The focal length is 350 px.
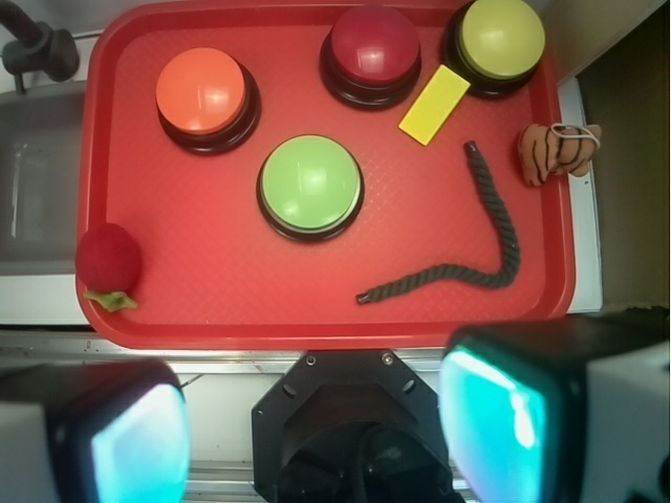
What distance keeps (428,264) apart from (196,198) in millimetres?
204

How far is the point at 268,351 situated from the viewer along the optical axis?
28.1 cm

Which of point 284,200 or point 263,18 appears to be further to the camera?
point 263,18

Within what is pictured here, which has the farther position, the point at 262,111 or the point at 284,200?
the point at 262,111

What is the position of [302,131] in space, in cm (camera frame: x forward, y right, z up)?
(29.7, -1.4, 10.8)

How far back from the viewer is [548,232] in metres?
0.290

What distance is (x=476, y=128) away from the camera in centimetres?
29.9

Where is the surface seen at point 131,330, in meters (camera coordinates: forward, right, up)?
(0.277, -0.153, -0.061)

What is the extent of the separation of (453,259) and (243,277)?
17.7cm

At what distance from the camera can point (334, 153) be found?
10.50 inches

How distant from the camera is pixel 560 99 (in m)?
0.301

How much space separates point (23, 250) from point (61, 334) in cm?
8.5

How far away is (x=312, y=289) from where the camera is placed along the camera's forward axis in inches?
11.35

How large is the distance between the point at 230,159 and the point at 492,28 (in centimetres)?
24.3

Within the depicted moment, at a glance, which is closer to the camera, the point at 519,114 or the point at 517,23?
the point at 517,23

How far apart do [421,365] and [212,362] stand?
6.75 inches

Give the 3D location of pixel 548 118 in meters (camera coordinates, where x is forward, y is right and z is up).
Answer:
(0.290, 0.203, 0.121)

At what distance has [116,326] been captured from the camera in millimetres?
275

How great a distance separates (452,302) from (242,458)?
21.8cm

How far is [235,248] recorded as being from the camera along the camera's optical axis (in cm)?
29.0

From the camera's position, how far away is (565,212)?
28.2 centimetres
